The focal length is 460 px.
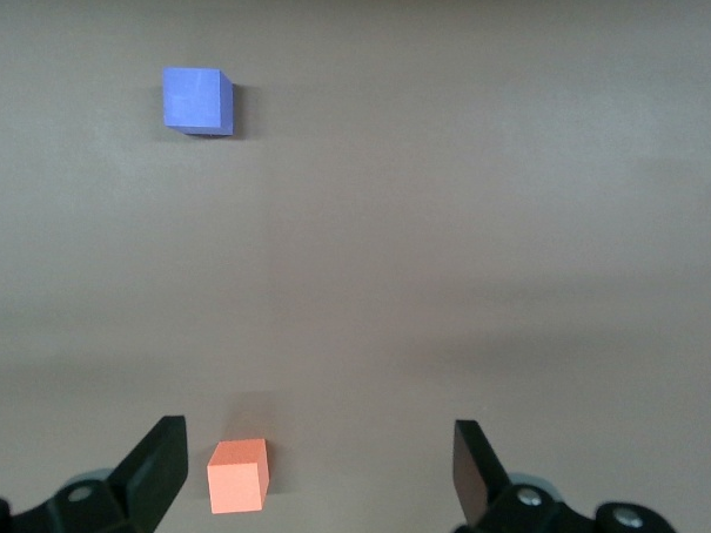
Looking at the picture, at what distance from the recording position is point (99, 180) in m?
0.542

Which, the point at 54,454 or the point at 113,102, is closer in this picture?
the point at 113,102

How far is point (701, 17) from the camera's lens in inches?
21.51

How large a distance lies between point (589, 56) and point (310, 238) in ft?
1.332

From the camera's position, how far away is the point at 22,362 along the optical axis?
570mm

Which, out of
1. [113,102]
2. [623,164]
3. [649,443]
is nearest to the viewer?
[113,102]

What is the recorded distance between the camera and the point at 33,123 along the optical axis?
20.81 inches

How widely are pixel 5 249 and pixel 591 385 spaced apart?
770mm

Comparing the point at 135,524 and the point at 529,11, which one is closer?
the point at 135,524

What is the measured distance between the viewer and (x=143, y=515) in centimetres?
12.1

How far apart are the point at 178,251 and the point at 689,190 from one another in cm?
65.2

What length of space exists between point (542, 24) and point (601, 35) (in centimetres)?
7.5

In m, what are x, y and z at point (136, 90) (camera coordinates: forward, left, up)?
(0.529, 0.257, 0.207)

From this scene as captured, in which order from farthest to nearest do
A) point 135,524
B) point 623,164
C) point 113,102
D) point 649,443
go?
point 649,443 → point 623,164 → point 113,102 → point 135,524

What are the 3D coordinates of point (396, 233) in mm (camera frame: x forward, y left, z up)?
(568, -51, 42)

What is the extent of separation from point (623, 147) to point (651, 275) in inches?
6.75

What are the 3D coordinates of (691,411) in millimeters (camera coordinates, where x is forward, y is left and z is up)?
(623, -463, -200)

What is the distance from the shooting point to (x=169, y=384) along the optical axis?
58.4 centimetres

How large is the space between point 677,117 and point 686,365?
32.8cm

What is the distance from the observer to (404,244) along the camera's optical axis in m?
0.571

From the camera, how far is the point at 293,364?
0.588m

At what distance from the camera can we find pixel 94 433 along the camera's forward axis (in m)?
0.589

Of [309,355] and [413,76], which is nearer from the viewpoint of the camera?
[413,76]
